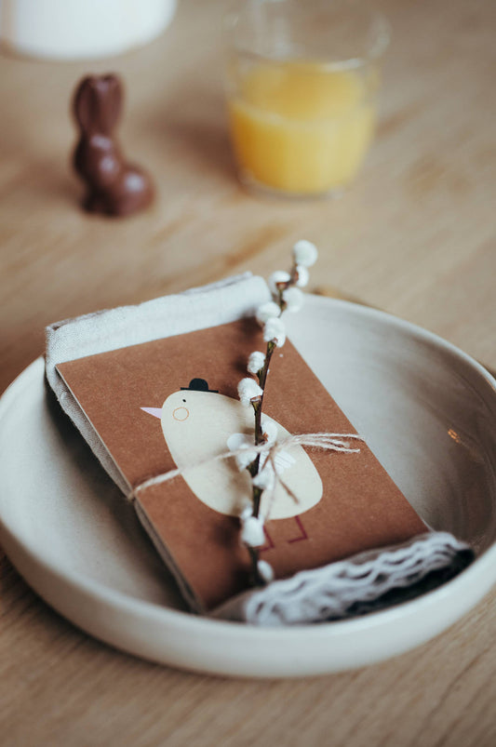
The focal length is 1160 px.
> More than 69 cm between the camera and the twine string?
No
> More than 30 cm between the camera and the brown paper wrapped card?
Yes
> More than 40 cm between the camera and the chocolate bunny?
Yes
